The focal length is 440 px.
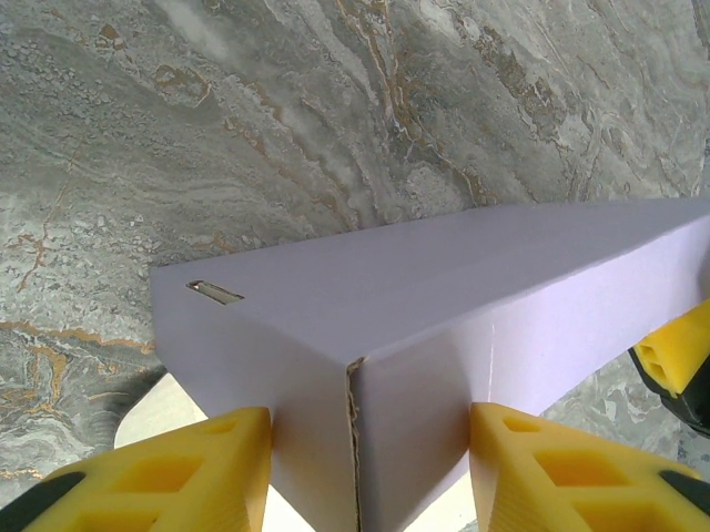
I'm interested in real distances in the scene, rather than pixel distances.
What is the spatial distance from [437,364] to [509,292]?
2.8 centimetres

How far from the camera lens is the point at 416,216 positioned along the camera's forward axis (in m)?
0.271

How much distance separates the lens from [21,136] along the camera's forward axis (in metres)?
0.152

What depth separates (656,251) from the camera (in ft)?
0.461

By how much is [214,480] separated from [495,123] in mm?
305

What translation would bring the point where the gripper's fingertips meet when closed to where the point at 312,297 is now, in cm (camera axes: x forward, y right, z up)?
(1.4, -1.3, 2.7)

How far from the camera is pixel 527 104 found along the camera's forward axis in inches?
13.08

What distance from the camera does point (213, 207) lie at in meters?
0.194

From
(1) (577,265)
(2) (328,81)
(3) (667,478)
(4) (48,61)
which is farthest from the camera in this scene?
(2) (328,81)

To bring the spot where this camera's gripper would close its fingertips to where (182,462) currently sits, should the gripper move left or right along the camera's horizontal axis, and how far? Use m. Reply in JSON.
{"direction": "left", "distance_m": 0.030}

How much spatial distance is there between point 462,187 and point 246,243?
156mm

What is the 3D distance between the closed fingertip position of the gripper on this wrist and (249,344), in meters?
0.032

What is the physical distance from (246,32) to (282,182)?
0.227 ft

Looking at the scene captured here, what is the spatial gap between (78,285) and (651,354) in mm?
266

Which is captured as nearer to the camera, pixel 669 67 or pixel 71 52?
pixel 71 52

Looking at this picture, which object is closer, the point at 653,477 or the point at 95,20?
the point at 653,477

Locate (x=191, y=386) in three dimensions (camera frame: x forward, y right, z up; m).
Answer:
(0.145, -0.056, -0.040)

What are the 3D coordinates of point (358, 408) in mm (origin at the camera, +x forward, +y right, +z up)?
(70, 0, -23)

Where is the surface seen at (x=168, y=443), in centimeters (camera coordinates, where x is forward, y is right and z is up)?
(7.3, -3.2, -3.0)

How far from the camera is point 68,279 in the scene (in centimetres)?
16.3

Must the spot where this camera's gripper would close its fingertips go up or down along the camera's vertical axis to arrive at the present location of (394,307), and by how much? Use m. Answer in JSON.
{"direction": "up", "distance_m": 0.026}

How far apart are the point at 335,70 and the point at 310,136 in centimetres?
3.9

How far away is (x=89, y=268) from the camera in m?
0.167

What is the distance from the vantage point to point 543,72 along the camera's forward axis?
0.342 metres

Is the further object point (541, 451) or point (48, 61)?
point (48, 61)

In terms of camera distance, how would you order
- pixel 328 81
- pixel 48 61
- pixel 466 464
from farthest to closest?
pixel 328 81 → pixel 48 61 → pixel 466 464

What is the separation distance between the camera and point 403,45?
0.834 feet
